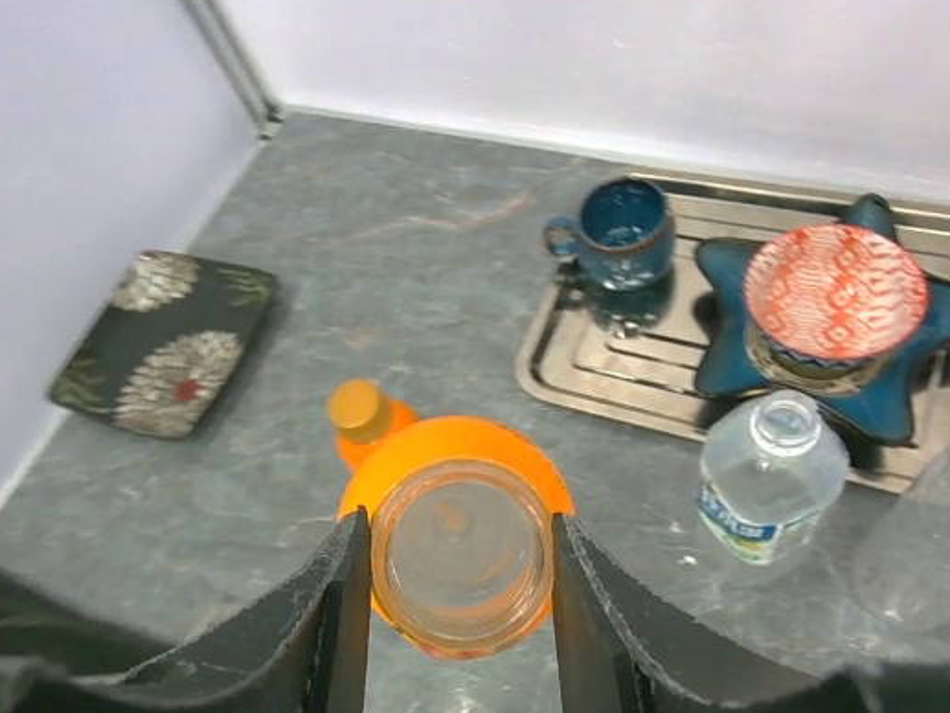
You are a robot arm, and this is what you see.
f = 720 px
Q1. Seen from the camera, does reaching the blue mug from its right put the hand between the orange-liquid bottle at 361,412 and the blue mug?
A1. No

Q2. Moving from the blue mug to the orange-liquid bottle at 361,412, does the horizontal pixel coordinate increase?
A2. No

